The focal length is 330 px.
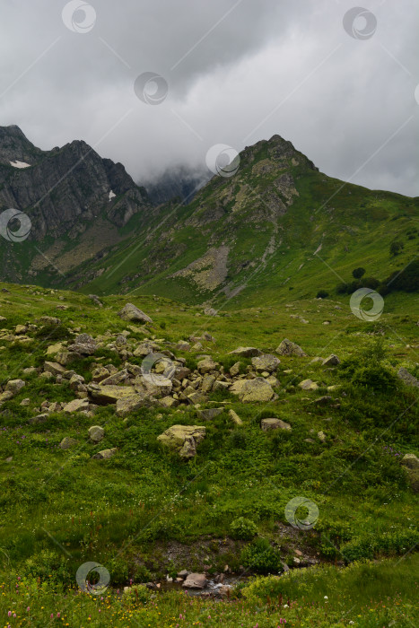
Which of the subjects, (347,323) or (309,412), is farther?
(347,323)

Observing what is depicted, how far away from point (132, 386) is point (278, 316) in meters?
42.9

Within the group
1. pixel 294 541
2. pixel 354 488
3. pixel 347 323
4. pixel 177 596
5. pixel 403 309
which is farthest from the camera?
pixel 403 309

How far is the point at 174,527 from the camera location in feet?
31.5

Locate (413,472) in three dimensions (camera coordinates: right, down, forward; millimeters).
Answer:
(7341, 5708, 11898)

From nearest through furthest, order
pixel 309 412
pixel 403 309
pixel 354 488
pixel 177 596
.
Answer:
1. pixel 177 596
2. pixel 354 488
3. pixel 309 412
4. pixel 403 309

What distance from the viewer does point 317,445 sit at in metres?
13.0

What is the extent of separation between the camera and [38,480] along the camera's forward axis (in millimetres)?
11234

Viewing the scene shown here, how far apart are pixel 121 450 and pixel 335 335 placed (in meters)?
29.8

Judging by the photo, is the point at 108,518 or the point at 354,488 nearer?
the point at 108,518

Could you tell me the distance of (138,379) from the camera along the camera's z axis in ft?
60.5

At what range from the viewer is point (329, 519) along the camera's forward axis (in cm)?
988

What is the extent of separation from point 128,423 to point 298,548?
842cm

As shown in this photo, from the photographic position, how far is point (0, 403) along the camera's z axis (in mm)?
16188

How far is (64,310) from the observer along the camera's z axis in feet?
109

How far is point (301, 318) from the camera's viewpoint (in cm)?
5347

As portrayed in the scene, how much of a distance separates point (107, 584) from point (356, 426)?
10.9m

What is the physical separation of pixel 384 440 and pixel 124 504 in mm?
10296

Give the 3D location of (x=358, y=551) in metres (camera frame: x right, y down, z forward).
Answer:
(3.99, 6.35, 8.84)

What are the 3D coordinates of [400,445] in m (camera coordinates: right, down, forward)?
(7.66, 5.27, 13.23)

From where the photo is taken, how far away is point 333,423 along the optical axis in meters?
14.2

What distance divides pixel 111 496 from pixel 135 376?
345 inches
